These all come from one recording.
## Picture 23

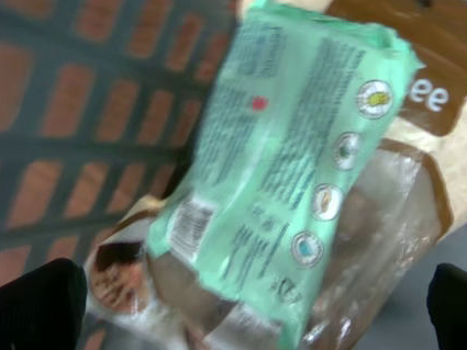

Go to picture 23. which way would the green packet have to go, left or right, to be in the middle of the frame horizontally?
left
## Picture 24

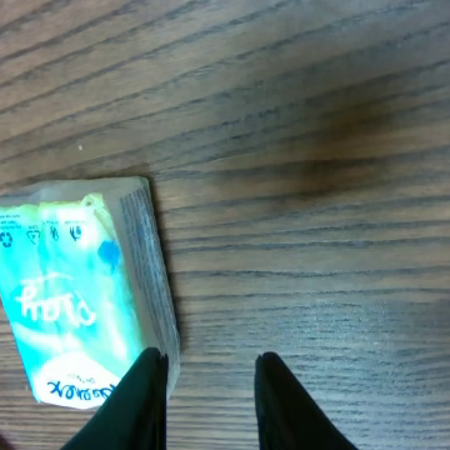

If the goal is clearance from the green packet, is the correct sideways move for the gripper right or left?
right
